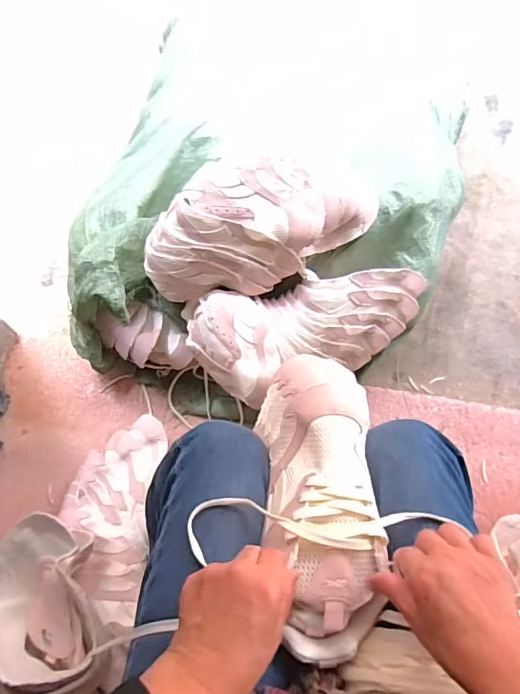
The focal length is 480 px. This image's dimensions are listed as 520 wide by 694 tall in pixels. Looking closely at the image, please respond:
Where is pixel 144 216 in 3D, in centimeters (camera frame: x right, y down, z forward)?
(-21.0, -23.6, 87.4)

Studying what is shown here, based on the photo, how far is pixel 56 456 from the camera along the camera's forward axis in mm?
917

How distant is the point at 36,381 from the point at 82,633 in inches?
20.91

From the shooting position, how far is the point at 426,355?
1.011 metres

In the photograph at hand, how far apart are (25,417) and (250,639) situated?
790 mm

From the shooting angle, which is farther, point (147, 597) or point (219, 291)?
point (219, 291)

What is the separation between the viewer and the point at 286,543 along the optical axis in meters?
0.403

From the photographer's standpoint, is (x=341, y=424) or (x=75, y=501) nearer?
(x=341, y=424)

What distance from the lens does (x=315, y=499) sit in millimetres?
414

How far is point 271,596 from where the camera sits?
1.074 ft

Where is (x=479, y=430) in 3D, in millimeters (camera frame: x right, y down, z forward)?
(420, 160, 929)

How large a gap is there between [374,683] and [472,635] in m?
0.115

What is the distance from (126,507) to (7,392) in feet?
1.326

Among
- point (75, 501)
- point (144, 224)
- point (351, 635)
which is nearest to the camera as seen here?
point (351, 635)

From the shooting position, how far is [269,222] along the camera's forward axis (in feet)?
2.394

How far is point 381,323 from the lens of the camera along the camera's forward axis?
0.810m

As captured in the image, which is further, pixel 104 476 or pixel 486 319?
pixel 486 319

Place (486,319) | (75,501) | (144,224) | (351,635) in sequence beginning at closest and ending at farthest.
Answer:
(351,635) → (75,501) → (144,224) → (486,319)

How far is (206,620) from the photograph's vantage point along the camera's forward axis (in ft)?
1.048

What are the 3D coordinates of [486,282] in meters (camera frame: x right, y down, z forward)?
(0.516, -0.147, 1.104)

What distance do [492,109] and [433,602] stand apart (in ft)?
4.819

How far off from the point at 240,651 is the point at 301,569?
10.1 centimetres

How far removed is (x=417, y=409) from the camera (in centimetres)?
94.0
